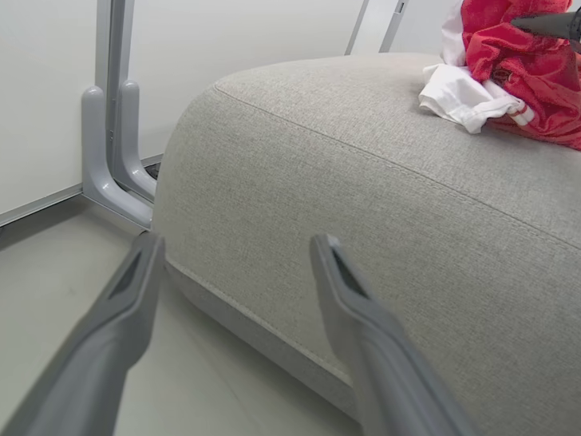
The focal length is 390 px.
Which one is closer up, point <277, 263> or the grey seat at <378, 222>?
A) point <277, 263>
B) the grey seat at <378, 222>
B
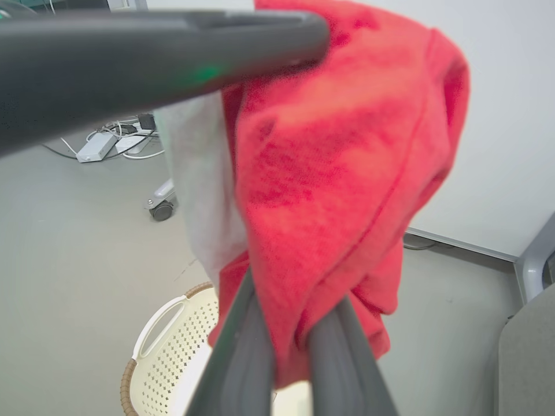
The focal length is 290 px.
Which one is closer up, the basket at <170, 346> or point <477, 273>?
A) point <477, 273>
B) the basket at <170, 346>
B
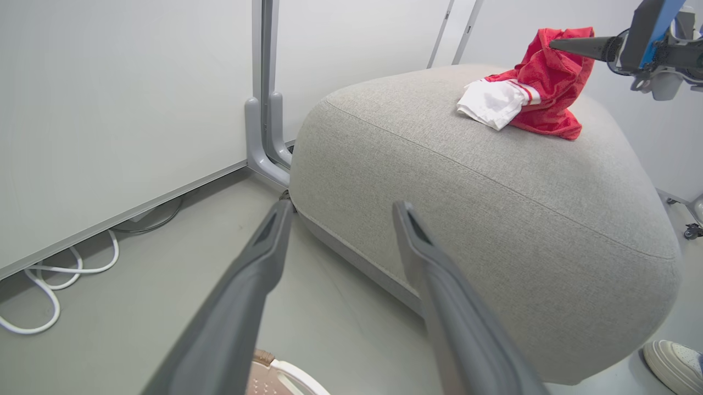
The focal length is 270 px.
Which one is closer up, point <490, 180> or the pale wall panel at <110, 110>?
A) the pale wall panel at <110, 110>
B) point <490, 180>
B
